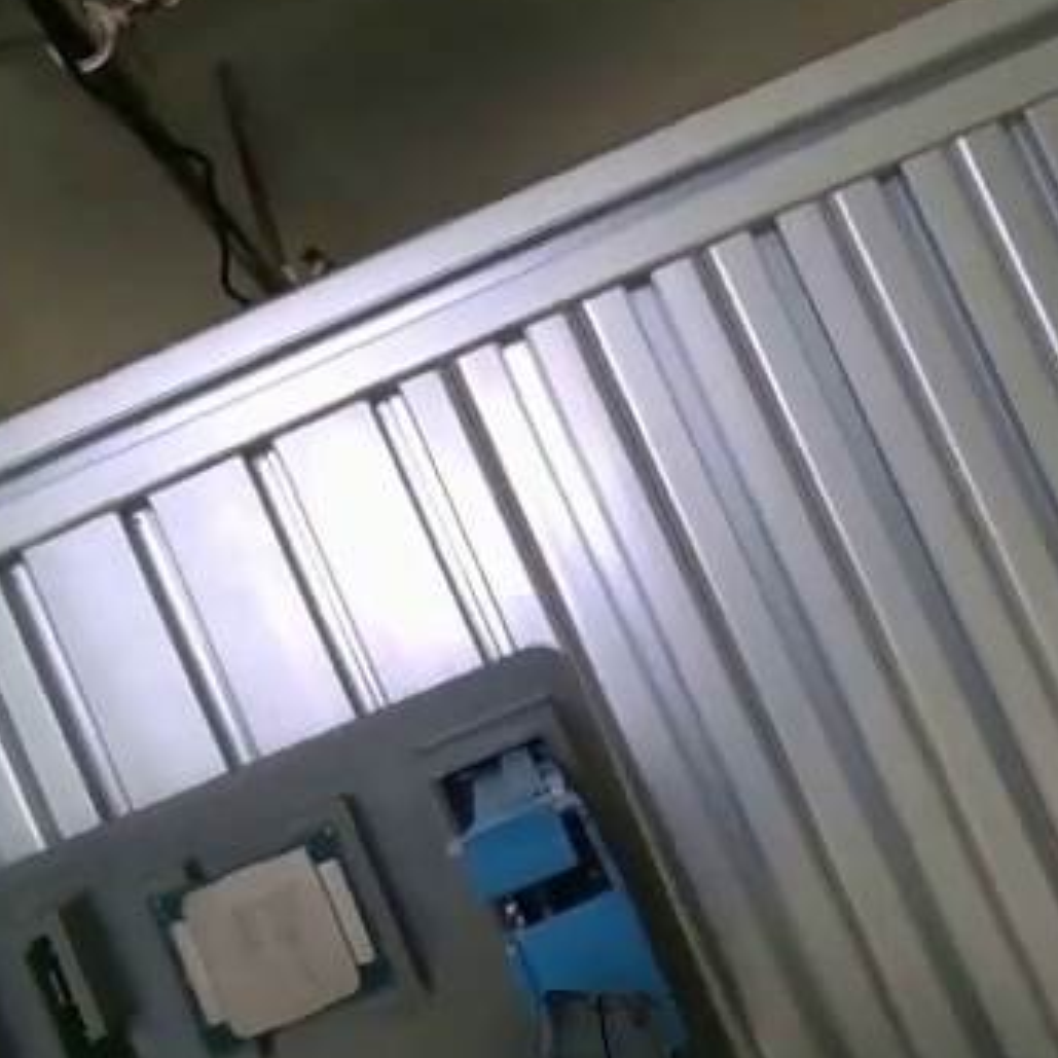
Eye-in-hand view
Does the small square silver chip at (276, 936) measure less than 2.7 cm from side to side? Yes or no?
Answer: No.
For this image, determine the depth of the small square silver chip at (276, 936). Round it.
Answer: The camera is 32 cm from the small square silver chip at (276, 936).
